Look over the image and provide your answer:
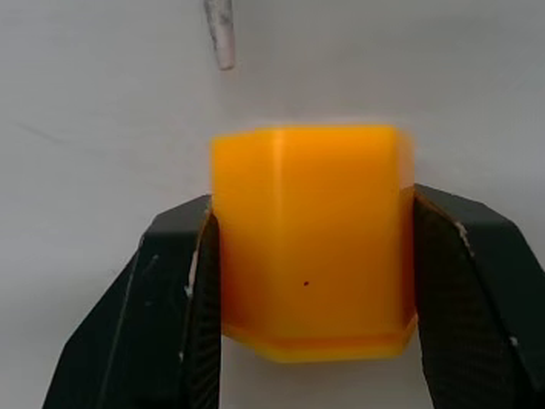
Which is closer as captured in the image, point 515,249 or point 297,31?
point 515,249

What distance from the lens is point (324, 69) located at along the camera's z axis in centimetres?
11.3

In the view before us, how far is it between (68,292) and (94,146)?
0.088 feet

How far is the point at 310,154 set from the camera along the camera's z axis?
0.084 metres

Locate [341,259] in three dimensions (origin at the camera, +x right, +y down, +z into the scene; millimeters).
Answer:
(9, 7, 83)

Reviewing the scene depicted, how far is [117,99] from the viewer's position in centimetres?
11.2

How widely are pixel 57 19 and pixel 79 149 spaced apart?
0.088 ft

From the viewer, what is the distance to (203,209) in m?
0.089

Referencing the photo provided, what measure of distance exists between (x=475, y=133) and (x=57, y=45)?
0.266ft

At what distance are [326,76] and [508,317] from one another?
0.062 metres

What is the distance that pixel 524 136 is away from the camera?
113mm

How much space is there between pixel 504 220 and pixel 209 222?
0.129ft

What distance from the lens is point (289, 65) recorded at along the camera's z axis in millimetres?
112

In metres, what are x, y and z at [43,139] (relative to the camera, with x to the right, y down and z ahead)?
(-0.043, -0.012, 0.111)

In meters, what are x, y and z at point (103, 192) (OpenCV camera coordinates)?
(-0.031, -0.002, 0.110)

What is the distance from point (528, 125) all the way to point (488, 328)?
60mm

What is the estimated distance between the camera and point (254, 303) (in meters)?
0.086

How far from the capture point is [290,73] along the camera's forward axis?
0.112m

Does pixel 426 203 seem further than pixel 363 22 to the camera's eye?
No

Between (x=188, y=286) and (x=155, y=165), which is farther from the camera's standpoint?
(x=155, y=165)

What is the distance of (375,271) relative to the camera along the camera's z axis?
84 millimetres
